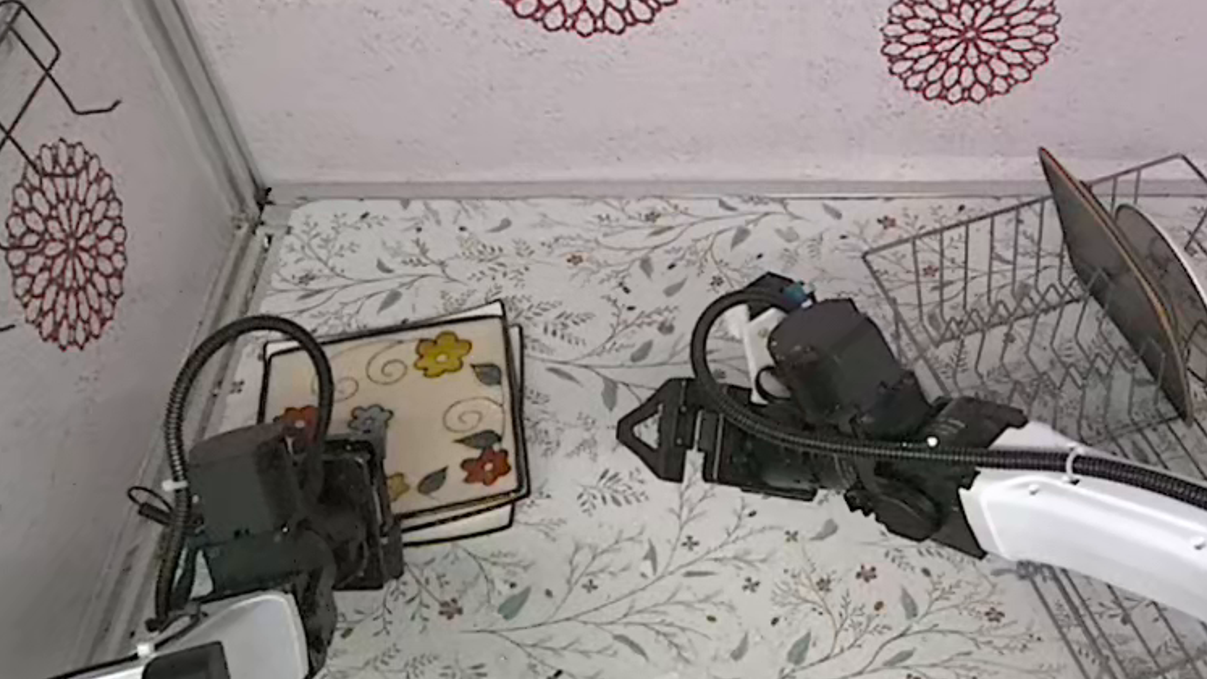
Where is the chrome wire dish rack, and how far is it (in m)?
(1141, 311), 1.047 m
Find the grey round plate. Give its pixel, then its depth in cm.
(1181, 291), 91.7 cm
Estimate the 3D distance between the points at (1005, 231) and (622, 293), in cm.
36.6
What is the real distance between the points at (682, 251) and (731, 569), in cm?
34.6
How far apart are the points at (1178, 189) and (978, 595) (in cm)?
42.5
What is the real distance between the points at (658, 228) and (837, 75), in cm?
23.5
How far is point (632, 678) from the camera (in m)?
0.92
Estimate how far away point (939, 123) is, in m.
1.23
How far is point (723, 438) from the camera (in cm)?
76.9
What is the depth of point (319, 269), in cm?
117.4
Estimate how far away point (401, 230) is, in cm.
120.7
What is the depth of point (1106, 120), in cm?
122.7
